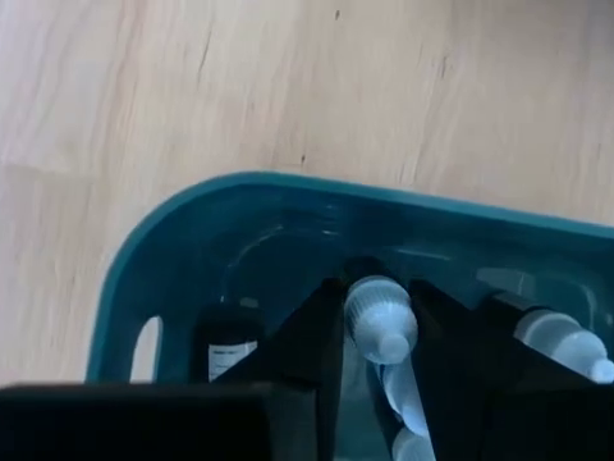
The white cap at (381,323): more than 20 cm from the lens or not? (Y/N)
N
What's the distance from my viewpoint to the spot at pixel (484,46)?
The camera sees the spot at pixel (484,46) at a depth of 13.3 cm.
For this photo, is the spot at pixel (160,319) or the spot at pixel (349,155) closer to the camera?
From the camera's viewpoint, the closer of the spot at pixel (160,319) and the spot at pixel (349,155) is the spot at pixel (160,319).
Say which is nearer to the lens: the spot at pixel (17,195) or the spot at pixel (404,324).
Comparing the spot at pixel (17,195) with the spot at pixel (404,324), the nearer to the camera is the spot at pixel (404,324).
What is the depth value of the spot at pixel (76,181)?
The spot at pixel (76,181) has a depth from the camera of 13.7 cm.
Can you tell how far the spot at pixel (589,343) is from the camera?
The range from the camera to the spot at pixel (589,343) is 9.6 cm.
Estimate the true distance between the spot at pixel (484,46) and the white cap at (381,323).
A string stretched from the spot at pixel (484,46) to the white cap at (381,323) would measure 10.3 cm.
how far is it the spot at pixel (17,195) to the spot at pixel (404,324)
The distance from the spot at pixel (17,195) to the spot at pixel (404,324) is 12.6 cm.
